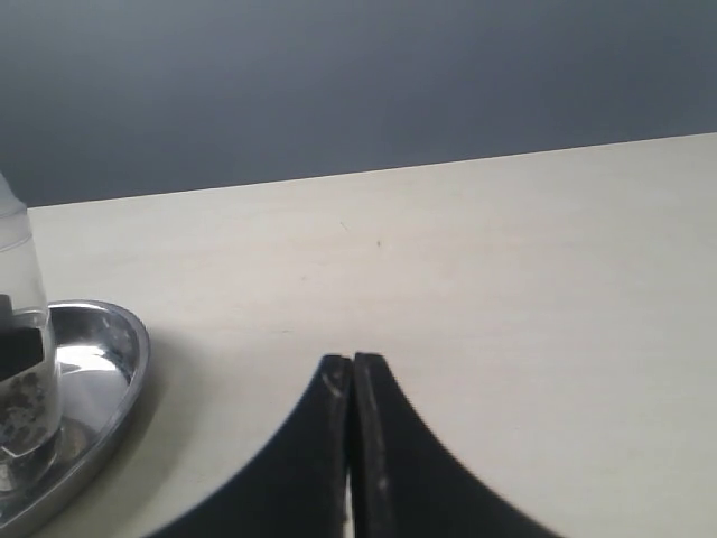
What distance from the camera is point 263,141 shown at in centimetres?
77.4

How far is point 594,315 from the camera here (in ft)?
1.147

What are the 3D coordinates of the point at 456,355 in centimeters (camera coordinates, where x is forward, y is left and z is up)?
(34.6, -6.2, -6.8)

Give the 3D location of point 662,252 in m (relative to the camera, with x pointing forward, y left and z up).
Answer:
(0.389, -0.213, -0.004)

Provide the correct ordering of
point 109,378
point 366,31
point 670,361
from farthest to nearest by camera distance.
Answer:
point 366,31, point 109,378, point 670,361

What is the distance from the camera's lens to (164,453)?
0.334 meters

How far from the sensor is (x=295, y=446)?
80 mm

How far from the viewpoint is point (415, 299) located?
1.295ft

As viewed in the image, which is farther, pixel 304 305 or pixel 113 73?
pixel 113 73

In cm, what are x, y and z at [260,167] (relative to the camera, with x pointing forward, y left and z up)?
(81.0, 14.2, 11.6)

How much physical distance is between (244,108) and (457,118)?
0.279 meters

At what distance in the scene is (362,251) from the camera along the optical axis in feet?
1.498

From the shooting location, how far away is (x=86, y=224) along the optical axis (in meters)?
0.599

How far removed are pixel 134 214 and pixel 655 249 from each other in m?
0.495

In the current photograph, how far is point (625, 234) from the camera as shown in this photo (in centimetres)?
41.3

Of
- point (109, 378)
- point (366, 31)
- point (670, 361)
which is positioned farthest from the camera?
point (366, 31)

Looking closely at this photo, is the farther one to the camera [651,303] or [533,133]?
[533,133]

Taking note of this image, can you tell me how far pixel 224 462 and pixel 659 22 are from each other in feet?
1.972

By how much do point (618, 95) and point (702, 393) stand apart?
1.521 ft

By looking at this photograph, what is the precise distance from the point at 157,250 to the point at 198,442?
23.9 centimetres

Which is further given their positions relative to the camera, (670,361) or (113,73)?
(113,73)

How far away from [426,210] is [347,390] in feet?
1.331

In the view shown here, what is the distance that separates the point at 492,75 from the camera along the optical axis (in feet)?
2.169
